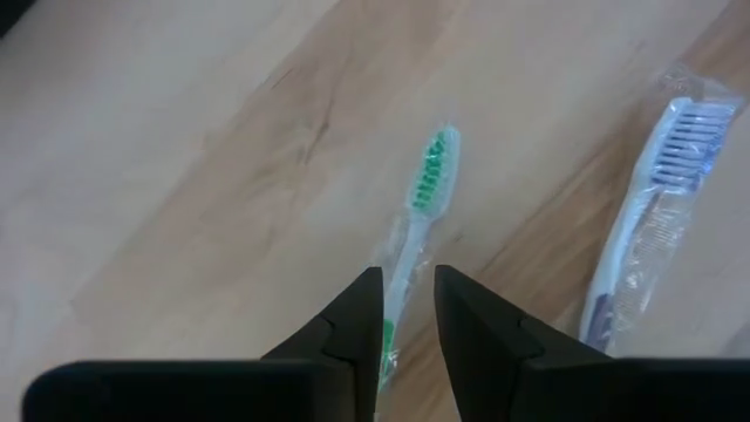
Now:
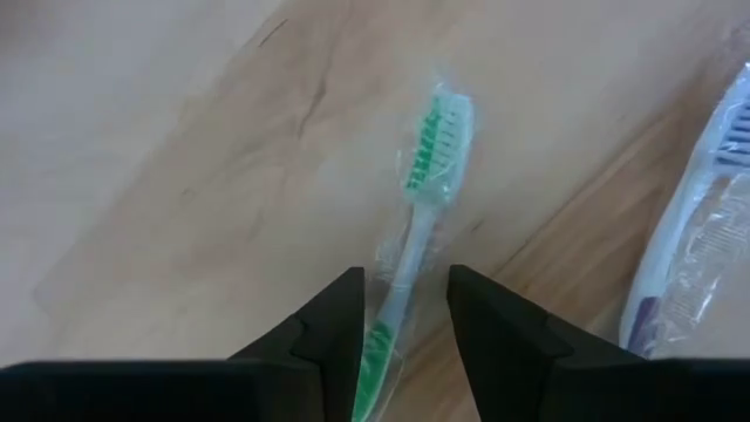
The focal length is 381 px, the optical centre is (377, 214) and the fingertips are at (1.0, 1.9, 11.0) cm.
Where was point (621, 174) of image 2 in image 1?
[578, 192]
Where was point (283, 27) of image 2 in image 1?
[291, 73]
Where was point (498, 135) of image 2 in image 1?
[482, 159]
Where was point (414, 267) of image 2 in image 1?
[407, 272]
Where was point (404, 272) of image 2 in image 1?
[399, 277]
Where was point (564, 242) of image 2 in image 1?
[534, 249]
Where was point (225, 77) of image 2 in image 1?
[240, 114]
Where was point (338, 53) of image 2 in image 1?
[340, 93]
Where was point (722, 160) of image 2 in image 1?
[655, 179]
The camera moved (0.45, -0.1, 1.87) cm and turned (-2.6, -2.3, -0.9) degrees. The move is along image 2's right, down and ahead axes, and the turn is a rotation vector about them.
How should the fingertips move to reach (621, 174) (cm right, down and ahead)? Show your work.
In image 1: (578, 192)
Lens distortion: small
Without the rotation = (578, 192) rotated by (2.6, 2.3, 0.9) degrees = (599, 177)
Parallax in x = 599 − 621 = -22 px
Pixels from centre = 599 − 377 = 222 px
Depth = (focal length × move right − pixels from centre × move ahead) ÷ parallax = (381 × 0.45 − 222 × 1.87) ÷ (-22) = (171.45 − 415.14) ÷ (-22) = -243.69 ÷ (-22) = 11.1 cm
Right of the camera = (x − centre x) × depth ÷ focal length = (621 − 377) × 11.1 ÷ 381 = 7.1 cm
Down from the camera = (y − centre y) × depth ÷ focal length = (174 − 214) × 11.1 ÷ 381 = -1.2 cm
Offset = (right, down, depth) − fingertips = (7.1, -1.2, 11.1) − (1.0, 1.9, 11.0) = (6.1, -3.1, 0.1) cm
Would closing now pinch that exact spot? no
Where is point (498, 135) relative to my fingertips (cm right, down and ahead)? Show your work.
In image 1: (482, 159)
Lens distortion: small
Without the rotation = (482, 159) rotated by (2.6, 2.3, 0.9) degrees = (501, 142)
Parallax in y = 142 − 135 = 7 px, too small to triangulate
Depth by eye ≈ 10.7 cm
Right of the camera = (x − centre x) × depth ÷ focal length = (498 − 377) × 10.7 ÷ 381 = 3.4 cm
Down from the camera = (y − centre y) × depth ÷ focal length = (135 − 214) × 10.7 ÷ 381 = -2.2 cm
Offset = (right, down, depth) − fingertips = (3.4, -2.2, 10.7) − (1.0, 1.9, 11.0) = (2.4, -4.1, -0.3) cm
Would closing now pinch that exact spot? no
